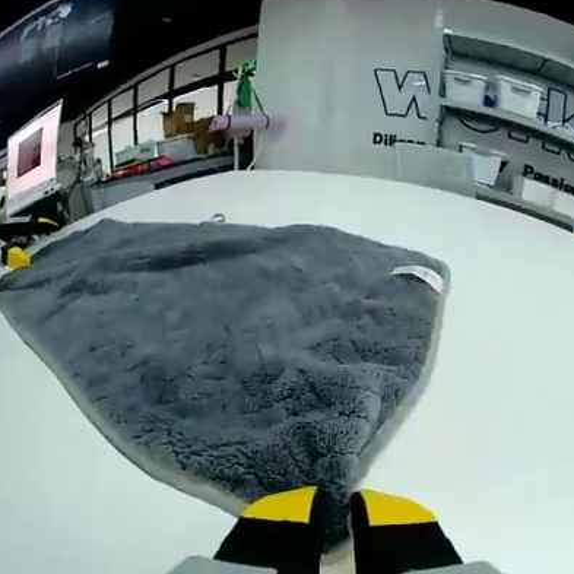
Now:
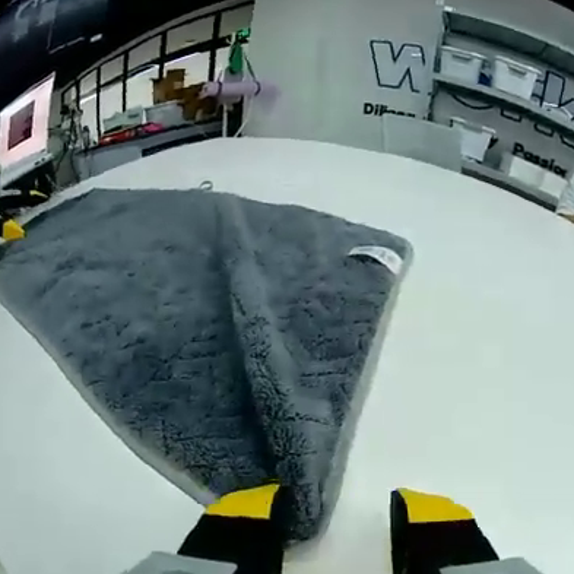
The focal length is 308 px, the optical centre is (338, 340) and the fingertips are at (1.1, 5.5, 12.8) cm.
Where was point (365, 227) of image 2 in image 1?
[400, 248]
